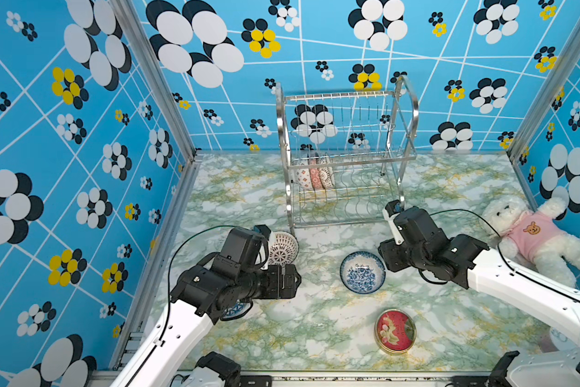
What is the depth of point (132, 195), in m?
0.917
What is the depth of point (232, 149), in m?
1.272
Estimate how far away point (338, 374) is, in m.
0.792
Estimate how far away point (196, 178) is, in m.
1.159
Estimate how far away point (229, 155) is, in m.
1.223
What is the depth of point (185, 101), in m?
1.088
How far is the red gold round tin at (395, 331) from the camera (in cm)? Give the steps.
True span ≈ 10.7 cm
Endpoints: (379, 347), (411, 315)
Span in pixels = √((411 − 379)² + (347 − 315)²) = 45 px
Focal length ≈ 340 px
Distance = focal length × true span / span in pixels = 340 × 10.7 / 45 = 80.8 cm
